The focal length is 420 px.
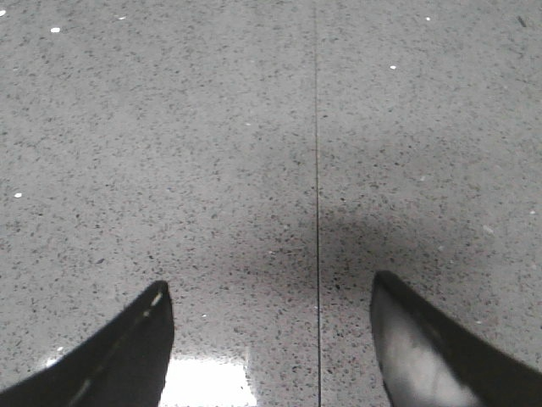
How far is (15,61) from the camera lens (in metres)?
0.32

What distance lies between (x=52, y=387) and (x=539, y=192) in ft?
1.11

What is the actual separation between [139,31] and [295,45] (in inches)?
4.88

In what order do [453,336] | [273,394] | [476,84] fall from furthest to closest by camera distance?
[476,84] → [273,394] → [453,336]

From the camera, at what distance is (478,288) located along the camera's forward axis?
0.969ft

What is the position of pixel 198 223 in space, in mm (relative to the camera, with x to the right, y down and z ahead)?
(-51, 21, 301)

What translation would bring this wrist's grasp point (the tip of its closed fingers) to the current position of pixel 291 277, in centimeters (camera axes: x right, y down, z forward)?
(1.3, 2.7, 17.8)

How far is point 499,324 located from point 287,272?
0.15m

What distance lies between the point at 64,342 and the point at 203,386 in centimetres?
9.8

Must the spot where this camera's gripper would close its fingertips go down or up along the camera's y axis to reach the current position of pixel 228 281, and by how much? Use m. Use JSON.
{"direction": "down", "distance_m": 0.029}

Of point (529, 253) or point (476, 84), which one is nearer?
point (529, 253)

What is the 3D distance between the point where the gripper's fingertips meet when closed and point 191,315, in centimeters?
18.8

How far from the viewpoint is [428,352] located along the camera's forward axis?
0.259ft

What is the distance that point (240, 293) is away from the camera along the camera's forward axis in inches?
11.47

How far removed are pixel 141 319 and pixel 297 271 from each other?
212 mm

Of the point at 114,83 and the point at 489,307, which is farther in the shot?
the point at 114,83

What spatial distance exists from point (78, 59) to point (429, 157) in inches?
10.99

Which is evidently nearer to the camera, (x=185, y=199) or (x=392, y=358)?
(x=392, y=358)

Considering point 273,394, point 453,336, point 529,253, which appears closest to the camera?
point 453,336

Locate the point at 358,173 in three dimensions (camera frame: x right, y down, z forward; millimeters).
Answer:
(67, -15, 311)

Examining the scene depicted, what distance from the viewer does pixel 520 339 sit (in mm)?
289

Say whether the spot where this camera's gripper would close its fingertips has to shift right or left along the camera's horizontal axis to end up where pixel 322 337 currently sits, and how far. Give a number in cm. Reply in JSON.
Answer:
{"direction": "right", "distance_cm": 3.4}

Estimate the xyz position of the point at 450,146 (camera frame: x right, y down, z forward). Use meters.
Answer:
(0.137, -0.036, 0.317)

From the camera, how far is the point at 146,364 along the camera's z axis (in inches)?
3.59

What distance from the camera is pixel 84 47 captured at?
0.33 metres

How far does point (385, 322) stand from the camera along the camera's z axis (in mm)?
103

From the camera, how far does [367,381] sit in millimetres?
282
